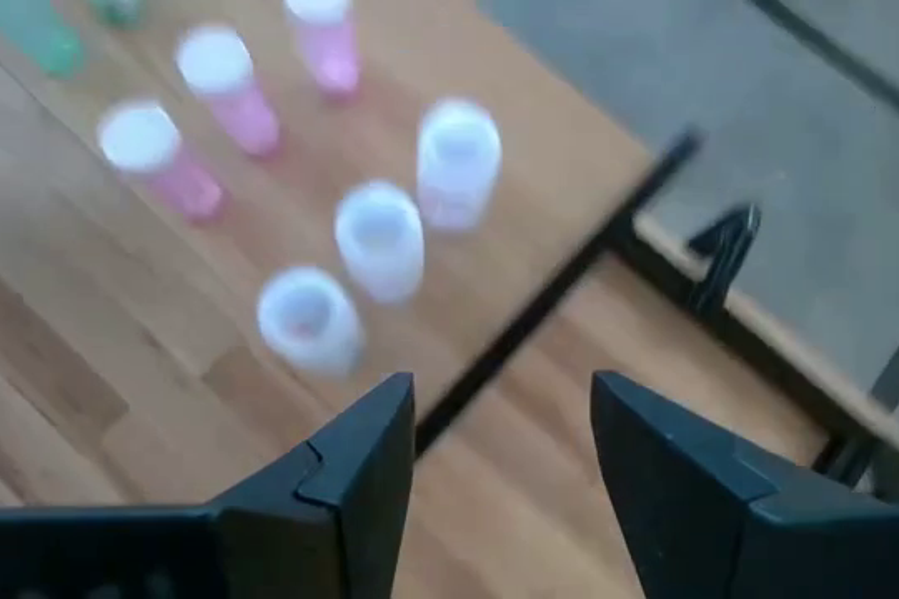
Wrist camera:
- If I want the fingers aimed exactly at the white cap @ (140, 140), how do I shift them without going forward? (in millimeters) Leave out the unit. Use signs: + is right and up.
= (-129, 42)
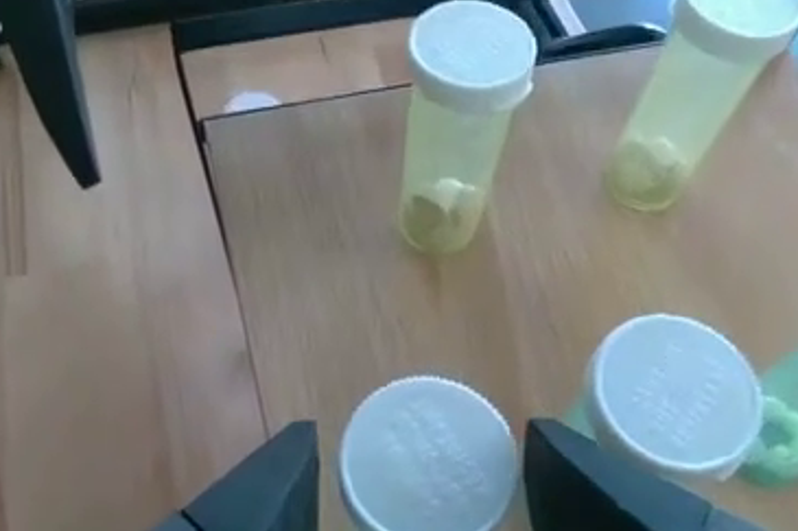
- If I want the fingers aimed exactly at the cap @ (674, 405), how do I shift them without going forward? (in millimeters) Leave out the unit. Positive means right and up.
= (36, 7)
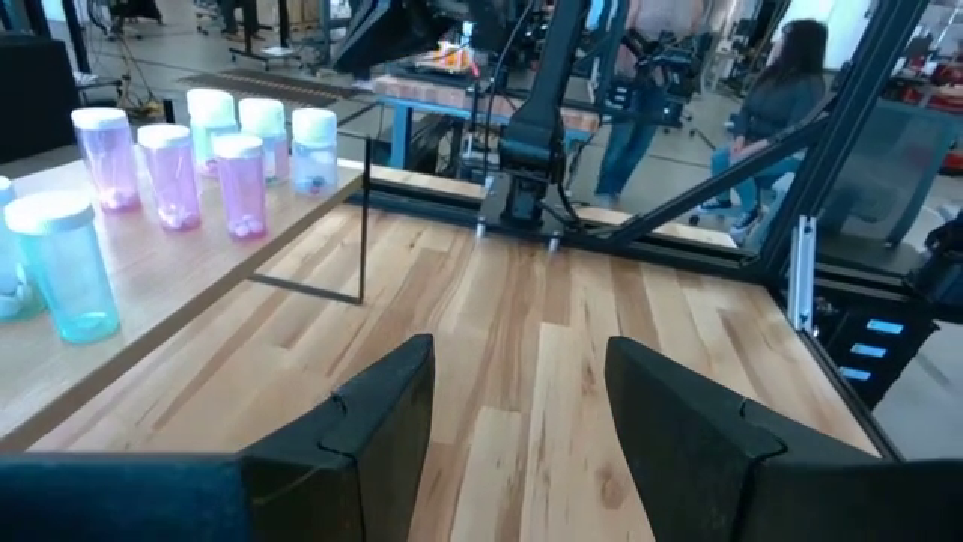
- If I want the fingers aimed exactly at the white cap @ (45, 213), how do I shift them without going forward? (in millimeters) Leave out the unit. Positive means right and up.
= (-182, 14)
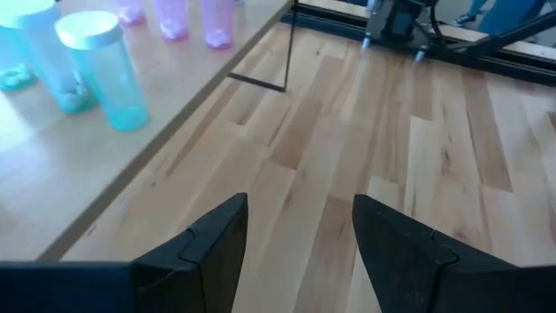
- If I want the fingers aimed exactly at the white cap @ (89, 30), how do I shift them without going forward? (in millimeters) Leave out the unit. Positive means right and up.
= (-97, 67)
